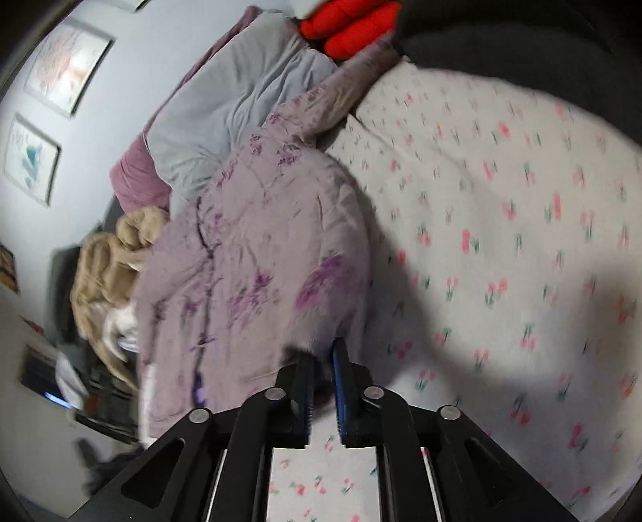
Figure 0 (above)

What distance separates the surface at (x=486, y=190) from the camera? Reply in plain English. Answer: The surface at (x=486, y=190) has a depth from the camera of 5.9 inches.
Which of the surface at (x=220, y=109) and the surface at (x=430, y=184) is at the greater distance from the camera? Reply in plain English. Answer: Between the surface at (x=220, y=109) and the surface at (x=430, y=184), the more distant from the lens is the surface at (x=220, y=109).
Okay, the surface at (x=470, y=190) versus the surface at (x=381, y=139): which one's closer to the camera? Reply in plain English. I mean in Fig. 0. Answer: Of the surface at (x=470, y=190) and the surface at (x=381, y=139), the one in front from the camera's view is the surface at (x=470, y=190).
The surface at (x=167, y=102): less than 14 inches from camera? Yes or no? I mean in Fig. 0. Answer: No
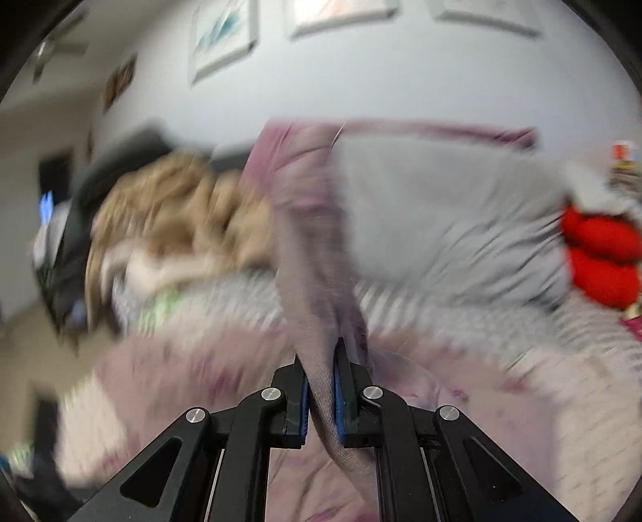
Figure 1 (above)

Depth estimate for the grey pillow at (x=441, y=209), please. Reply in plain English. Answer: The grey pillow at (x=441, y=209) sits 21.7 inches from the camera.
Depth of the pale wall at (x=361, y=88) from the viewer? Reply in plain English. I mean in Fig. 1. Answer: Along the camera's viewing axis, the pale wall at (x=361, y=88) is 30.3 inches out.
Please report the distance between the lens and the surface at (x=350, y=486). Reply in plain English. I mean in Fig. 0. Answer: Measured from the camera, the surface at (x=350, y=486) is 5.2 inches away.
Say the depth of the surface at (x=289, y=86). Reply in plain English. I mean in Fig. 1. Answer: The camera depth at the surface at (x=289, y=86) is 34.0 inches.
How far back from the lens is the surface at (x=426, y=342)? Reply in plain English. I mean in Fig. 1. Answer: In camera coordinates, the surface at (x=426, y=342) has a depth of 12.5 inches.
